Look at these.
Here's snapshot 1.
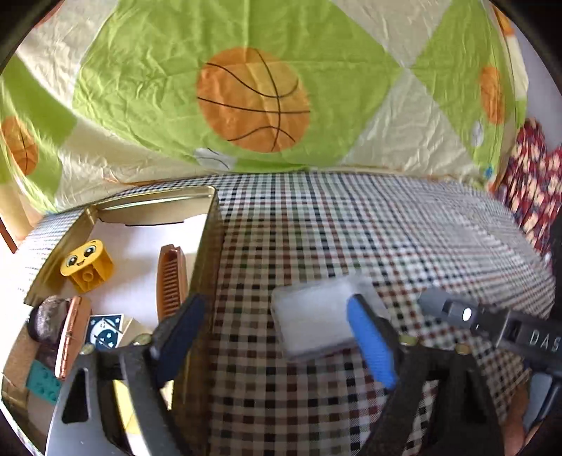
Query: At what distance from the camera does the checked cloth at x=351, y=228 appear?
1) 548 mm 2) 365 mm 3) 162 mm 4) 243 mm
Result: 4
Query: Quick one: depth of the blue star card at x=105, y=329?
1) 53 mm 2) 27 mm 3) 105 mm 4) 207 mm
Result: 3
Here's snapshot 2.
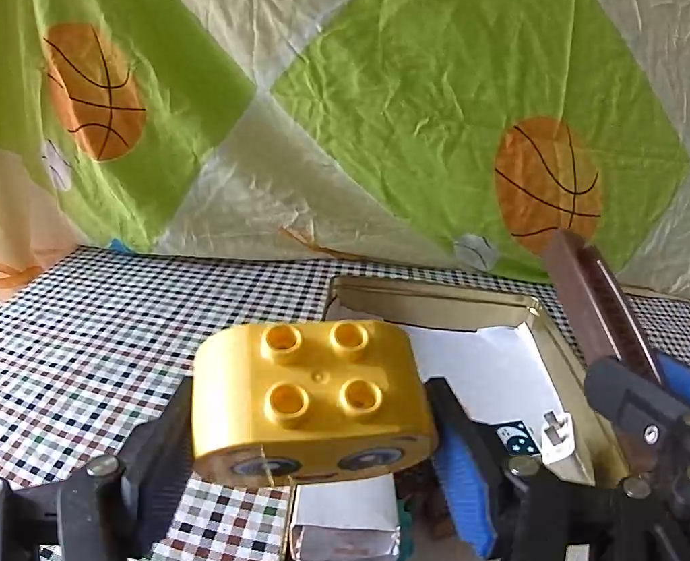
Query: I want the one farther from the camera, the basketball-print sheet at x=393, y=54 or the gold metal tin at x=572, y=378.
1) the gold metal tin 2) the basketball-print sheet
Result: 2
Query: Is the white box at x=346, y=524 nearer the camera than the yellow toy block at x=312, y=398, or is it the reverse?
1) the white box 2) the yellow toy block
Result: 2
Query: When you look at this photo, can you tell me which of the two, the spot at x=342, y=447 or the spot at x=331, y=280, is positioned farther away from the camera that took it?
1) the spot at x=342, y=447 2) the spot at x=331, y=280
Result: 2
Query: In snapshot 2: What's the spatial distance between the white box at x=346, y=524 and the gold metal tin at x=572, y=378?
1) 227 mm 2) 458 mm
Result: 1
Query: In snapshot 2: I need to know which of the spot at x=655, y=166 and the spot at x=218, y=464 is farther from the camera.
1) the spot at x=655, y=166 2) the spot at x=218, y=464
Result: 1
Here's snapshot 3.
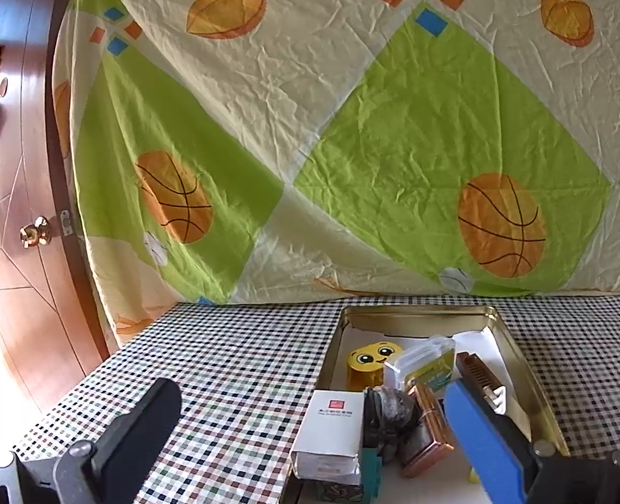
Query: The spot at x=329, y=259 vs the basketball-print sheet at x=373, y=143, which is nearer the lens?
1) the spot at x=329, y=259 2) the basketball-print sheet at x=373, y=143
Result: 2
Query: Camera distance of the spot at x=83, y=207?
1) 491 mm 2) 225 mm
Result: 1
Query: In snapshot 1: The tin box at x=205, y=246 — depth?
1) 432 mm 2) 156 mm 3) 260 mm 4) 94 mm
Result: 2
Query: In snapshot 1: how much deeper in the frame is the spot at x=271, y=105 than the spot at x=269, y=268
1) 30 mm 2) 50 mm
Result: 2
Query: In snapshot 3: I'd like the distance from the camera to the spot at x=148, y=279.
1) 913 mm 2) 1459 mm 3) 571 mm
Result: 3
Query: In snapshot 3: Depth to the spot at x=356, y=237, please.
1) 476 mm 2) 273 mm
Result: 1
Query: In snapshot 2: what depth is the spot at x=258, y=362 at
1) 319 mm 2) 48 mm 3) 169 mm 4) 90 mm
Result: 4
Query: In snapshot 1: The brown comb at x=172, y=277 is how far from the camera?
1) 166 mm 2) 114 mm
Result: 1
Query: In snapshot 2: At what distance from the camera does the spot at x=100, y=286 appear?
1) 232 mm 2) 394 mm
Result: 2
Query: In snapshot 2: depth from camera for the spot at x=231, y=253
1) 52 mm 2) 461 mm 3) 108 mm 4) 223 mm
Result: 2
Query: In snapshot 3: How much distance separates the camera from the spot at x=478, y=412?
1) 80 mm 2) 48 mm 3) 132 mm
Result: 1
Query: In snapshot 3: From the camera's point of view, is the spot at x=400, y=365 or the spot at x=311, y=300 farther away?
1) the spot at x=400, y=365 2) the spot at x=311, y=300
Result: 2
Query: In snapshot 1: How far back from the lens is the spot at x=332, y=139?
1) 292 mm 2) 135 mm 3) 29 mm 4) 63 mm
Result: 1
